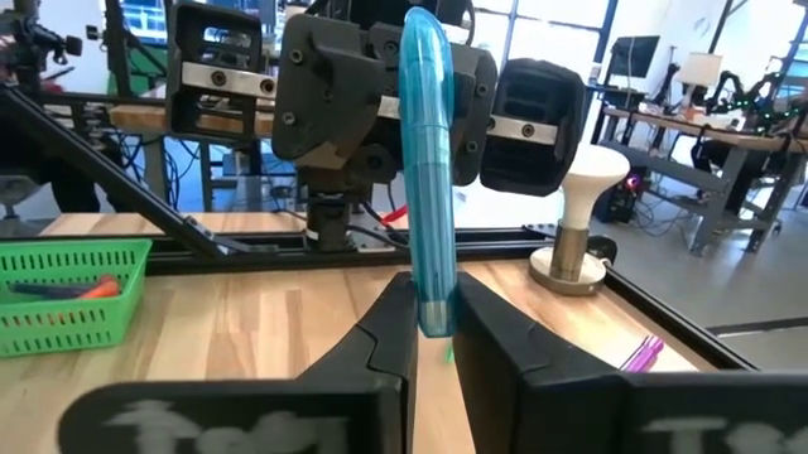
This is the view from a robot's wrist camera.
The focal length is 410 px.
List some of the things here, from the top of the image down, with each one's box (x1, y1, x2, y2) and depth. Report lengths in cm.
black computer monitor: [610, 35, 660, 78]; 356.8 cm
white lampshade lamp: [675, 52, 722, 108]; 286.1 cm
black computer tower: [593, 165, 649, 223]; 311.6 cm
green plastic basket: [0, 240, 152, 357]; 32.2 cm
orange marker: [78, 276, 120, 299]; 38.3 cm
purple marker: [9, 282, 97, 300]; 38.9 cm
purple marker: [620, 335, 664, 372]; 39.8 cm

